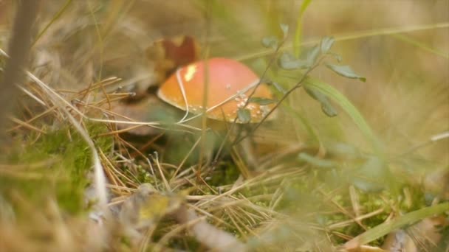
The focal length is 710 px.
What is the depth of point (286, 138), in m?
0.565
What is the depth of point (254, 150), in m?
0.540
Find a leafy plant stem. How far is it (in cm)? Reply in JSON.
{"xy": [247, 102], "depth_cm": 46.2}
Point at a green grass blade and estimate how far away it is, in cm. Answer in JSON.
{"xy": [396, 224], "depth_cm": 42.4}
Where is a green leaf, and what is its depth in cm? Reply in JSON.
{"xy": [346, 108], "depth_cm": 44.0}
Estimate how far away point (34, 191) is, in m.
0.344
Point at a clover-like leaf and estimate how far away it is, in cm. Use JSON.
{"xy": [345, 71], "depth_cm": 43.8}
